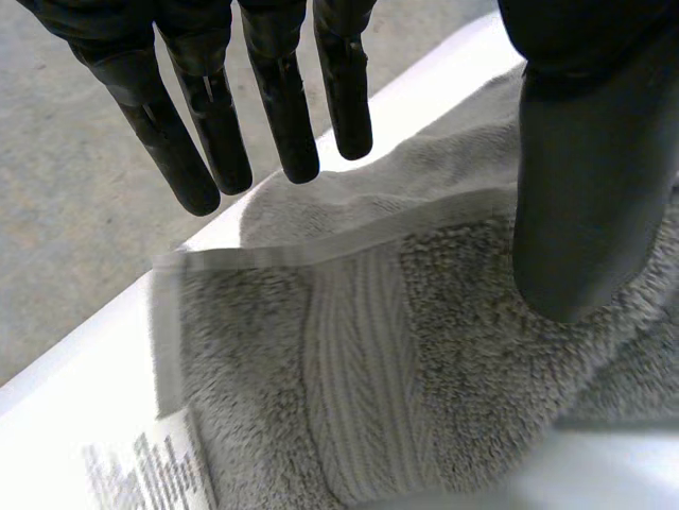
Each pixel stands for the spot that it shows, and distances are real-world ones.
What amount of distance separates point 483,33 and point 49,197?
2.621 ft

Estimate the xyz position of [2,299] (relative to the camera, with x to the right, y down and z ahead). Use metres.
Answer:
(-0.493, 0.059, 0.602)

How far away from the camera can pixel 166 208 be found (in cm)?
69.6

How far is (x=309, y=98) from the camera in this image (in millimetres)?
794

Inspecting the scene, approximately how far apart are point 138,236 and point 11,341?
235 mm

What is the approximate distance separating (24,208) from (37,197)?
2.4 centimetres

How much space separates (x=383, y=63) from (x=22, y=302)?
776 mm

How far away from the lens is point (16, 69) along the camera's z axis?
57.2 centimetres

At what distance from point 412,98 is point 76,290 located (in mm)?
615

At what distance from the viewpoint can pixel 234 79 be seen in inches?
28.38

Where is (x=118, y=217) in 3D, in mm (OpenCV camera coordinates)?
(-355, -66, 662)

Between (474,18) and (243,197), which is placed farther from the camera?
(474,18)

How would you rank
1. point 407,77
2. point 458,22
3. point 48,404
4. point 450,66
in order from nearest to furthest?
1. point 48,404
2. point 450,66
3. point 407,77
4. point 458,22

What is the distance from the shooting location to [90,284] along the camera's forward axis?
656mm

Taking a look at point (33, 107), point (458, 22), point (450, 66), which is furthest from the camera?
point (458, 22)

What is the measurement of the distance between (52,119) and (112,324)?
0.32 metres

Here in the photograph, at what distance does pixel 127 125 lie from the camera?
65.1 cm

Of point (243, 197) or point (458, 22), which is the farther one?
point (458, 22)

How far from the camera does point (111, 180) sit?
2.131ft

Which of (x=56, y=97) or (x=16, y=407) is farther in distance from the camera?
(x=56, y=97)

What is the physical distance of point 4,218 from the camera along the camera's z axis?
1.934 ft

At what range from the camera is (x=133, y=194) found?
66.7 centimetres

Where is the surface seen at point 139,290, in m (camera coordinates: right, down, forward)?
(-0.303, 0.048, 0.625)
